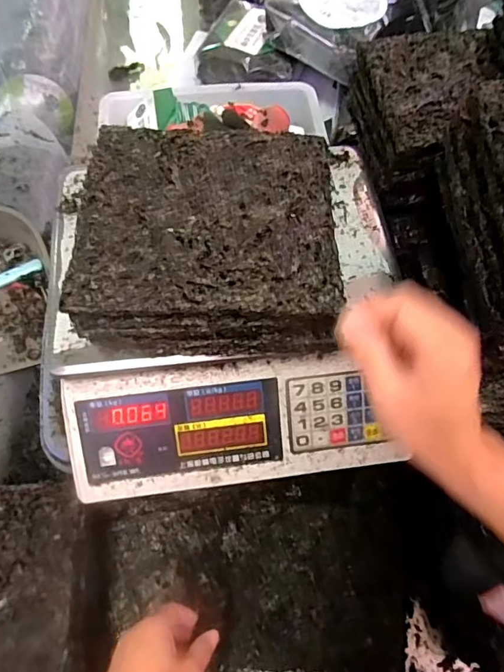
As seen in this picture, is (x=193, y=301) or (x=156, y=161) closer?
(x=193, y=301)

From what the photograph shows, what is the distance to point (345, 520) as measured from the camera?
0.567 metres

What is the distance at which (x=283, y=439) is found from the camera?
1.449 ft

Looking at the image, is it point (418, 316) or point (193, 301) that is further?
point (193, 301)

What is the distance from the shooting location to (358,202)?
471 millimetres

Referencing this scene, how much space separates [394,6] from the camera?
83.8cm

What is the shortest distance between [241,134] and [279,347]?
19.0 cm

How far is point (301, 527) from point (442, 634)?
0.212 m

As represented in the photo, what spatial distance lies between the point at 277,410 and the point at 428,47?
1.452 ft

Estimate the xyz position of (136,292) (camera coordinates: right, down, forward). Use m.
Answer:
(-0.083, -0.031, 0.332)

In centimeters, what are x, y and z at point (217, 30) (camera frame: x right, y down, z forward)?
(-6.4, -57.0, 86.6)

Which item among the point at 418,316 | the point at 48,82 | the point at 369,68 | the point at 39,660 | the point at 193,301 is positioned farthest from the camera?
the point at 48,82

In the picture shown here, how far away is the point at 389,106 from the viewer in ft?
1.575

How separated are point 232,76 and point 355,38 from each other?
0.736ft

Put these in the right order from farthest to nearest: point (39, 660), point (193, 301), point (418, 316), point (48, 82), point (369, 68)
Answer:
point (48, 82)
point (369, 68)
point (39, 660)
point (193, 301)
point (418, 316)

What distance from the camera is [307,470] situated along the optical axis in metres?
0.450

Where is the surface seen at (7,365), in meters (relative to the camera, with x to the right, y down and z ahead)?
(-0.319, 0.038, 0.601)

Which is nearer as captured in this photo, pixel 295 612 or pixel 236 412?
pixel 236 412

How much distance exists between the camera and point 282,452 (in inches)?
17.46

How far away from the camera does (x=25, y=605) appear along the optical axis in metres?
0.394

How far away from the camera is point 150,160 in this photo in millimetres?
389

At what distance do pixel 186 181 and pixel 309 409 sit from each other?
23.1 centimetres

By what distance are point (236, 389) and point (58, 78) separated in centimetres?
79.5
